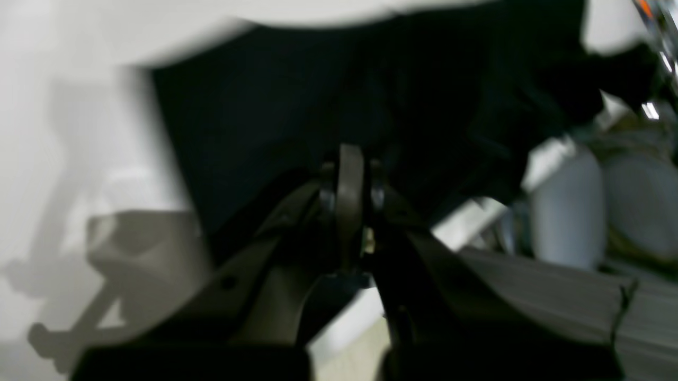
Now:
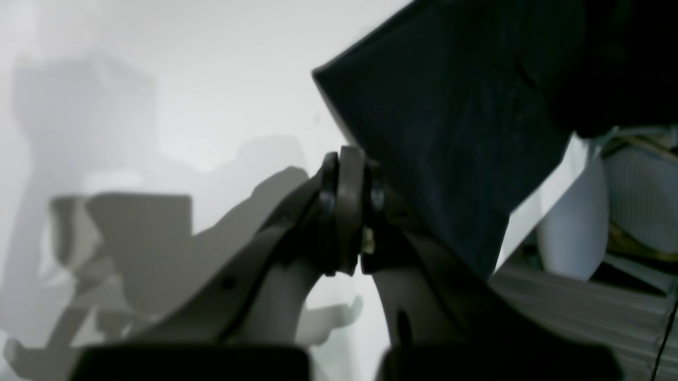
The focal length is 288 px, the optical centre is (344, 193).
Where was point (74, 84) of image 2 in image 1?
[73, 69]
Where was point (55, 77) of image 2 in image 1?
[58, 64]
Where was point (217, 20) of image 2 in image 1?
[191, 21]
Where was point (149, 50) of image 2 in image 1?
[133, 44]
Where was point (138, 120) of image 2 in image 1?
[123, 100]
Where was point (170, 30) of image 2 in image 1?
[151, 28]
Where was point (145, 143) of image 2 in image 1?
[128, 119]
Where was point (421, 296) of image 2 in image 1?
on the gripper
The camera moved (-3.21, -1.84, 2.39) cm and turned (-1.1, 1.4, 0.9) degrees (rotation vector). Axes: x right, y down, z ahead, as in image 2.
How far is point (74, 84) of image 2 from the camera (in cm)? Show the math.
Match in image 1: (73, 69)
Lens distortion: small
Without the rotation = (73, 69) rotated by (1.1, -1.4, -0.9) degrees = (55, 64)
Disparity in y = 64 − 84 = -20 px
Pixels from centre = 64 − 193 = -129 px
Depth = (focal length × move down − pixels from centre × move ahead) ÷ disparity = (288 × (-1.84) − (-129) × 2.39) ÷ (-20) = (-529.92 − (-308.31)) ÷ (-20) = -221.61 ÷ (-20) = 11.1 cm
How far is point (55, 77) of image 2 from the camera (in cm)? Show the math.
Match in image 1: (58, 64)
Lens distortion: too large to triangulate
Depth by eye ≈ 10.3 cm
